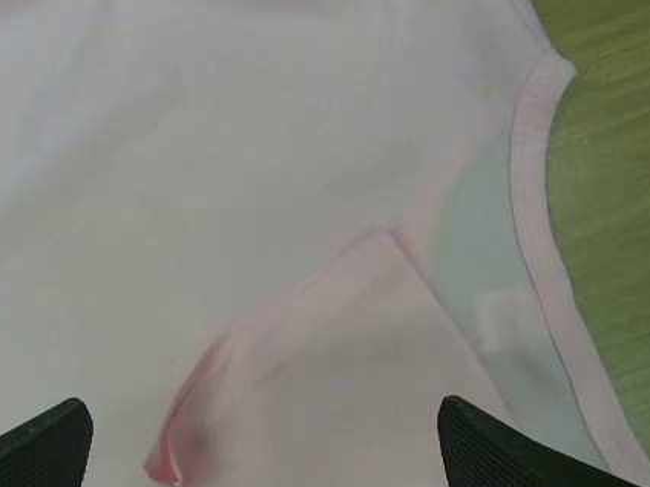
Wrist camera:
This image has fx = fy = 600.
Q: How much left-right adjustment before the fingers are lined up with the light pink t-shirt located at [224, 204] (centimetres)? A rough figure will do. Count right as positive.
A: -2
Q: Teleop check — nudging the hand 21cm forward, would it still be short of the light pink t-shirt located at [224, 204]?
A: No.
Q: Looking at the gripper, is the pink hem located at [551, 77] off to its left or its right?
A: right
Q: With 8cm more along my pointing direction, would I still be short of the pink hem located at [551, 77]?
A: Yes.
